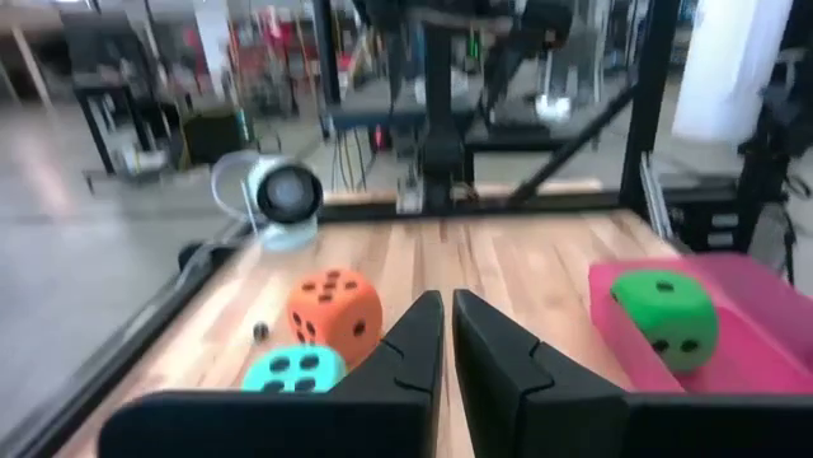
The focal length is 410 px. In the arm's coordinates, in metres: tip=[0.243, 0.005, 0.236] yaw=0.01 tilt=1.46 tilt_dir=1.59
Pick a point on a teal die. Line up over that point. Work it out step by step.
Teal die: at (302, 368)
Spot straight below the gripper: below the image
Offset right in the image ~ -0.114 m
Offset up in the image ~ 0.167 m
Image right, in the arm's axes = (cos(yaw), sin(yaw)) = (cos(0.01), sin(0.01)) = (1.000, 0.010)
Image up, in the arm's axes = (-sin(yaw), cos(yaw)) = (-0.010, 1.000)
Move = offset right * image right + offset up * image up = -0.114 * (1.000, 0.010) + 0.167 * (-0.010, 1.000) = (-0.116, 0.166) m
Target = tip + move = (0.243, 0.005) + (-0.116, 0.166) = (0.127, 0.171) m
Distance to move = sqrt((-0.116)**2 + 0.166**2) = 0.203 m
Lined up to begin with (within 0.02 m)? 0.203 >= 0.02, so no
